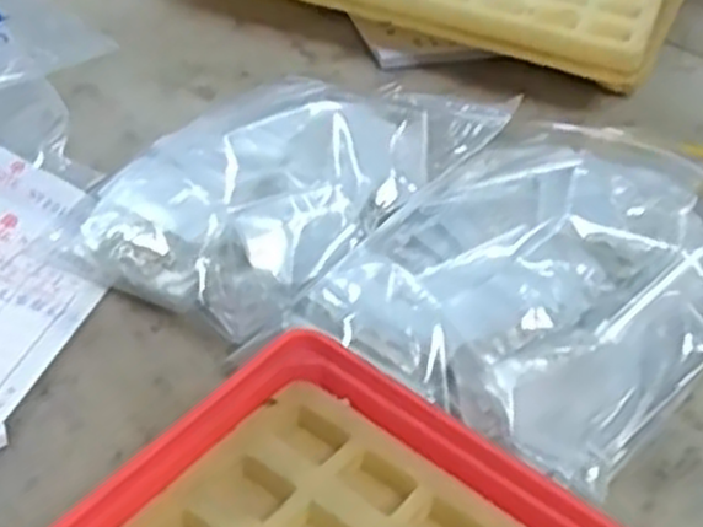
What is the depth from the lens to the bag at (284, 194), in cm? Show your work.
Edges: (56, 249), (515, 100)
Actual span across the view ≈ 18.8 cm
Span in the image = √((515 - 56)² + (249 - 100)²) = 483 px
Focal length ≈ 980 px
Distance = focal length × actual span / span in the image = 980 × 18.8 / 483 = 38.1 cm
